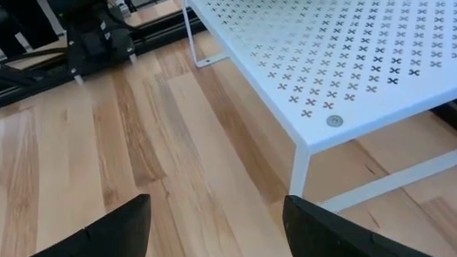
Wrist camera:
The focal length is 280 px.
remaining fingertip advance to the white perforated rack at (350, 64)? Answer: Approximately 121mm.
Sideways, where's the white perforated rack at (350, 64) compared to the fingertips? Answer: Looks like 106mm right.
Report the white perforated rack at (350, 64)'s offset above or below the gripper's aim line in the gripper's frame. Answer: A correction of 47mm up.
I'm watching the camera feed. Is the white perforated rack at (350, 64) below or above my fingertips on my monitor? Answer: In the image, the white perforated rack at (350, 64) is above the fingertips.
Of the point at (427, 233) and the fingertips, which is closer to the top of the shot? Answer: The fingertips are nearer the top of the shot than the point at (427, 233).
